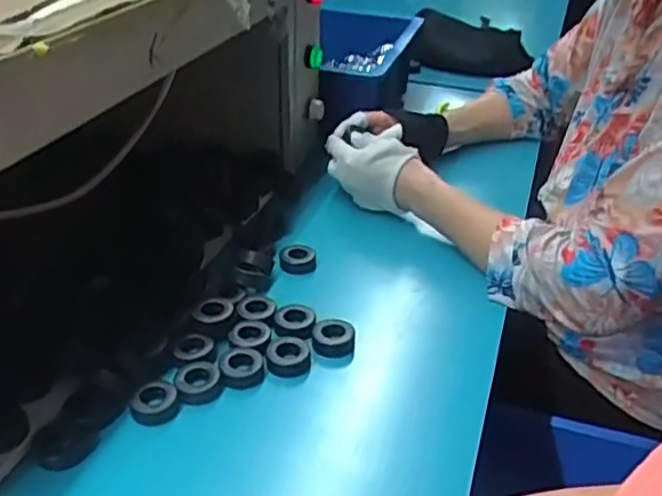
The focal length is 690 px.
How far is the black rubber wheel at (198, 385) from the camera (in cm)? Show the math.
Endpoints: (173, 383), (222, 383)
True size ≈ 3.9 cm
Size in the image = 222 - 173 = 49 px
Depth = focal length · true size / size in the image = 690 · 3.9 / 49 = 54.9 cm
